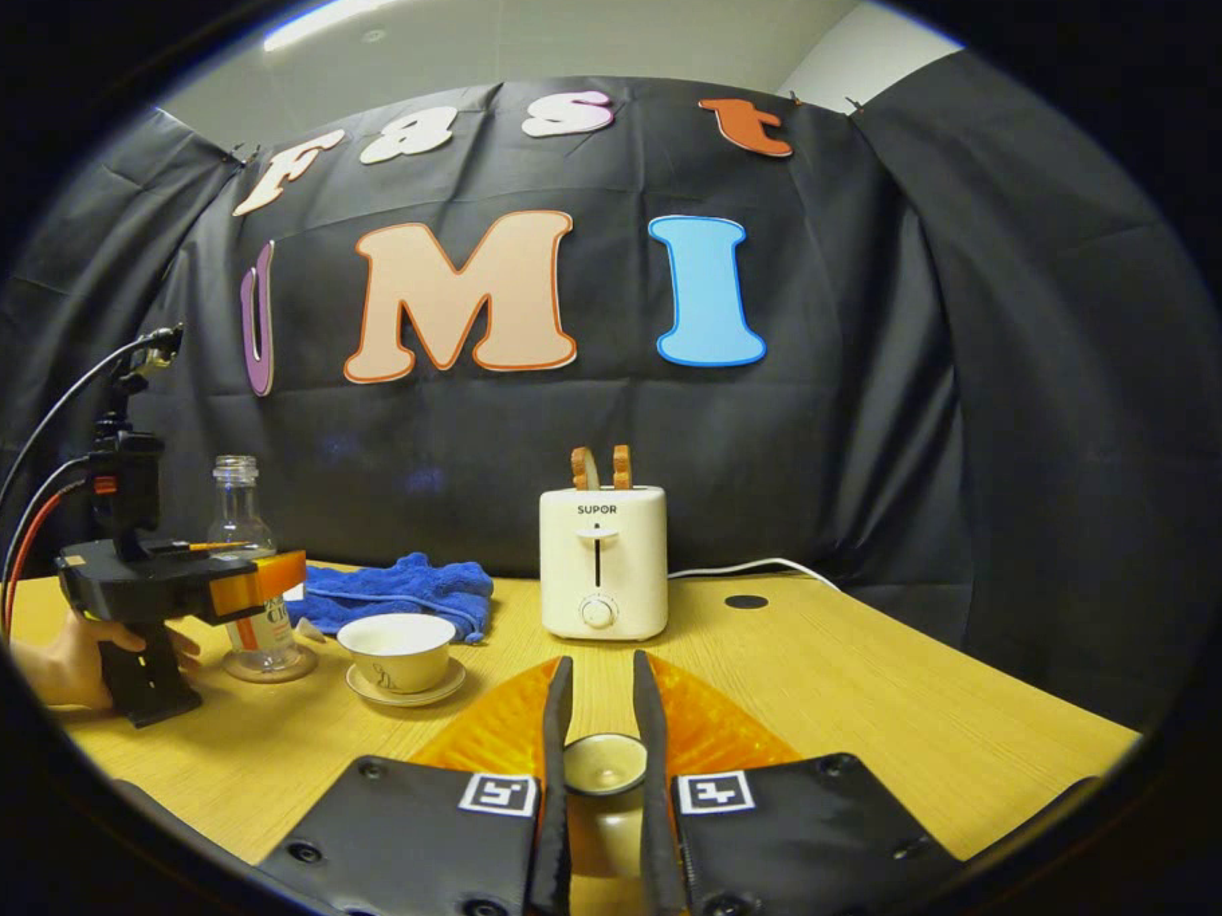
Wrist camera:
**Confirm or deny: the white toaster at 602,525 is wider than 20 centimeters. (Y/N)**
N

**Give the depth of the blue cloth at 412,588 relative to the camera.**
roughly 40.2 centimeters

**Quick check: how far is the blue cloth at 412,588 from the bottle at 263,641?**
roughly 18.1 centimeters

